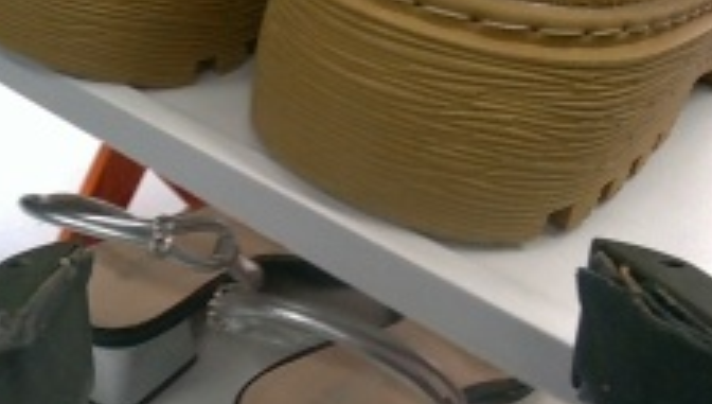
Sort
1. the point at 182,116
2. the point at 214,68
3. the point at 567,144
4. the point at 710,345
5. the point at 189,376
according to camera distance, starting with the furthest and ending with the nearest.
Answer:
1. the point at 189,376
2. the point at 214,68
3. the point at 182,116
4. the point at 567,144
5. the point at 710,345

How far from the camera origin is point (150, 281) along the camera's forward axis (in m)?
0.273

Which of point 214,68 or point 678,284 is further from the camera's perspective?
point 214,68

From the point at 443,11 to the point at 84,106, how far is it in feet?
0.302

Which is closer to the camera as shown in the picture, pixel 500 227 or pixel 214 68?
pixel 500 227

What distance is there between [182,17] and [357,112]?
5.9 cm

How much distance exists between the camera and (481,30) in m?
0.128

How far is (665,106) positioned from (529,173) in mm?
44

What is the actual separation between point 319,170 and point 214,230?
12.5 cm

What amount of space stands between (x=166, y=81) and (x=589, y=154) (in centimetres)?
10.1

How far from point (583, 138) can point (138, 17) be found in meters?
0.102

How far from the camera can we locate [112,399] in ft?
0.878

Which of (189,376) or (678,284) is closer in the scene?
(678,284)

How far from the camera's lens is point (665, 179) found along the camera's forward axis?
179mm

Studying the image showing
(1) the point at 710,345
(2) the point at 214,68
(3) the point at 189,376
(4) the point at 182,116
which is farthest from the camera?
(3) the point at 189,376

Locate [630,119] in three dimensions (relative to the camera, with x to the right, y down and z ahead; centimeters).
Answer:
(5.4, -1.6, 14.6)

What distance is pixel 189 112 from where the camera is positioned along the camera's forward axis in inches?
6.53

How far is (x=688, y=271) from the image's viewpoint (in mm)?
90

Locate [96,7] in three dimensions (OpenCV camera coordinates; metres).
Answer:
(-0.060, -0.045, 0.157)

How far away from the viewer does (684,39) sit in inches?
5.87

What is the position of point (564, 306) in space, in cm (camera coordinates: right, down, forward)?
(3.7, 1.9, 13.0)

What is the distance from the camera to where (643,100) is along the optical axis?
14.6cm

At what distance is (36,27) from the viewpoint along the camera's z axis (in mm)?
161
